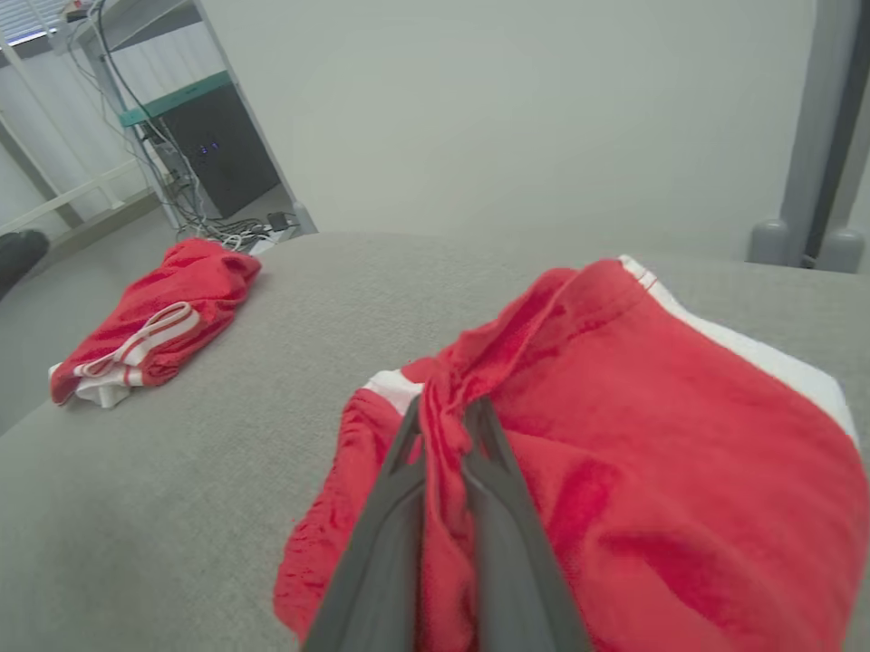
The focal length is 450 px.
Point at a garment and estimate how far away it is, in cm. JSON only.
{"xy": [179, 302], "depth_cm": 39.9}
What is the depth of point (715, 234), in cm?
57.8
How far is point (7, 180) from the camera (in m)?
1.906
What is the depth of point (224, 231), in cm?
176.5
